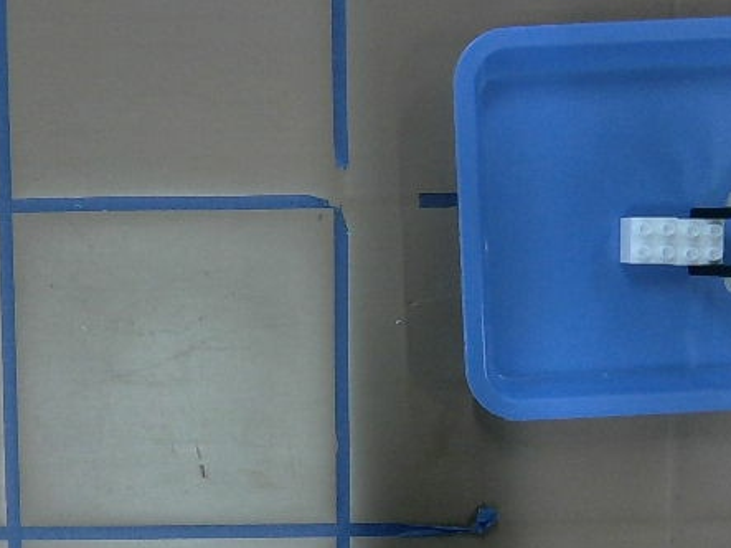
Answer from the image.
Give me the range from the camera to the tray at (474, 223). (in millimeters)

524

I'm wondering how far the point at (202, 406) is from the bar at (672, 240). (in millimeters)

350

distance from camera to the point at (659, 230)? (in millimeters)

540

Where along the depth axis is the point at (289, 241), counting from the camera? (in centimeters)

54.7

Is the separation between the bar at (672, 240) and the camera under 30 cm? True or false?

false

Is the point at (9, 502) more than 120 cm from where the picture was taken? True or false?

false

